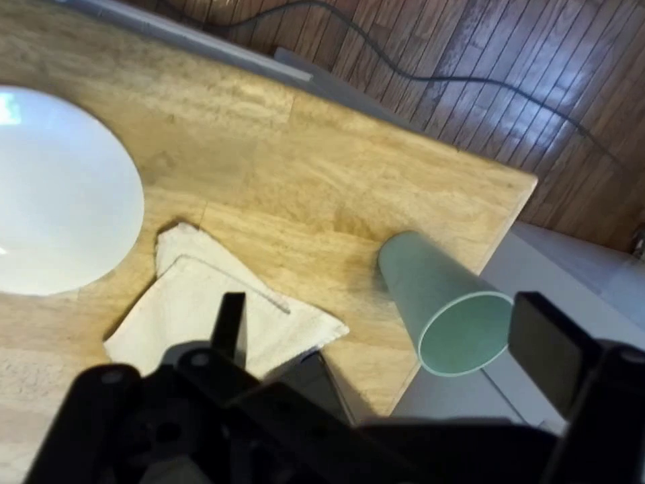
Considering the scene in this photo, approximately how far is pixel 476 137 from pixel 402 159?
4.534ft

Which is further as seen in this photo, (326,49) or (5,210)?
(326,49)

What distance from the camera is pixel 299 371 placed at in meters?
0.52

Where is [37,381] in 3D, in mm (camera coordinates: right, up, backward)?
(-277, -136, -461)

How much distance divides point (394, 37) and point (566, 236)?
111.1cm

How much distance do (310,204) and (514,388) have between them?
1.21 m

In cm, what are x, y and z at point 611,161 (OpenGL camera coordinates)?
(110.2, 30.8, -197.6)

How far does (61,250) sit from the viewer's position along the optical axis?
391mm

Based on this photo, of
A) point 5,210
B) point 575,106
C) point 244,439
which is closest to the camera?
point 244,439

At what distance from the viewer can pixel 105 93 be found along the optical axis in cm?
35.4

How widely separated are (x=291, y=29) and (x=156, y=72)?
3.660 ft

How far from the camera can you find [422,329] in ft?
1.30

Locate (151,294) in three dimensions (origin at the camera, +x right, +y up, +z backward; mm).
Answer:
(-156, -48, -440)

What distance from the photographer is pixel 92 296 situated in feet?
1.42

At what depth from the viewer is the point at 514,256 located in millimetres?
1667

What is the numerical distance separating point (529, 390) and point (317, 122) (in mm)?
1249

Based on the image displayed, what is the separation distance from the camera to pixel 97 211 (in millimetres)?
386

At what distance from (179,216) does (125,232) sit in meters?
0.05

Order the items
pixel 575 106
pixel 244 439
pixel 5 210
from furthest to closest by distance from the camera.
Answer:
pixel 575 106 → pixel 5 210 → pixel 244 439

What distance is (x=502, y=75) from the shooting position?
1646 mm

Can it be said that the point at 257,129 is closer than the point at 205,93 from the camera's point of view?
No

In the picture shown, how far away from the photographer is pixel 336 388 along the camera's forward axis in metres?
0.50

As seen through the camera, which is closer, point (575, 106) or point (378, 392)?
point (378, 392)
